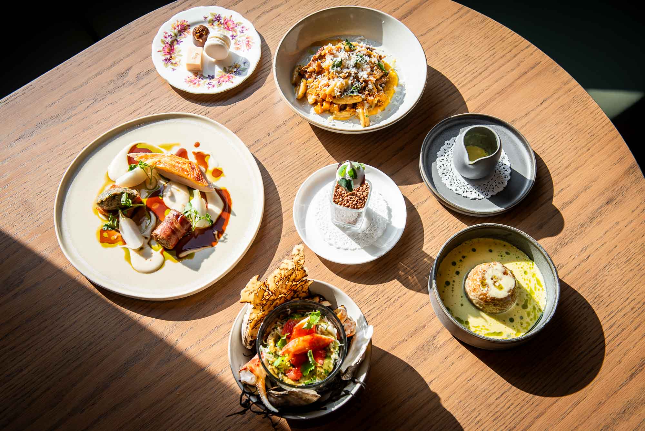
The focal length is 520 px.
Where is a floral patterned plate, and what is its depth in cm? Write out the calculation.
Position in the image: (213, 70)
Opposite edges: (152, 53), (259, 47)
Size in pixels = √((259 − 152)² + (53 − 47)²) = 107 px
Actual size ≈ 15.9 cm
Depth = focal length × actual size / size in pixels = 520 × 15.9 / 107 = 77.3 cm
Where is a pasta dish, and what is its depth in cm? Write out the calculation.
Position in the image: (345, 81)
Opposite edges: (291, 76), (396, 85)
Size in pixels = √((396 − 291)² + (85 − 76)²) = 105 px
Actual size ≈ 14.6 cm
Depth = focal length × actual size / size in pixels = 520 × 14.6 / 105 = 72.3 cm
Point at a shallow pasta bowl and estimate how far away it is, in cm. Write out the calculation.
Position in the image: (354, 27)
Opposite edges: (276, 51), (427, 70)
Size in pixels = √((427 − 276)² + (70 − 51)²) = 152 px
Actual size ≈ 22.0 cm
Depth = focal length × actual size / size in pixels = 520 × 22.0 / 152 = 75.3 cm
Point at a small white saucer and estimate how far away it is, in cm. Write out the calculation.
Position in the image: (314, 232)
Opposite edges: (293, 213), (404, 222)
Size in pixels = √((404 − 293)² + (222 − 213)²) = 111 px
Actual size ≈ 14.4 cm
Depth = focal length × actual size / size in pixels = 520 × 14.4 / 111 = 67.5 cm
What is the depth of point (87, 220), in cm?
68.8
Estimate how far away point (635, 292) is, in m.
0.638
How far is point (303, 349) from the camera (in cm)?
52.0
